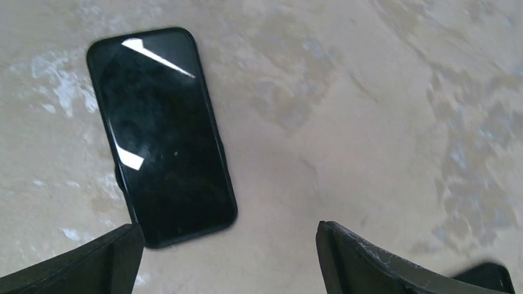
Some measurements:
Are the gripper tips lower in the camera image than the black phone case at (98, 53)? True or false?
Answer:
True.
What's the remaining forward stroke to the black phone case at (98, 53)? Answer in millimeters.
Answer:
Still 119 millimeters.
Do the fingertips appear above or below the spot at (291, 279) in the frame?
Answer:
The fingertips appear above the spot at (291, 279) in the frame.
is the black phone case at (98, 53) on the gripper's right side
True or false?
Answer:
false
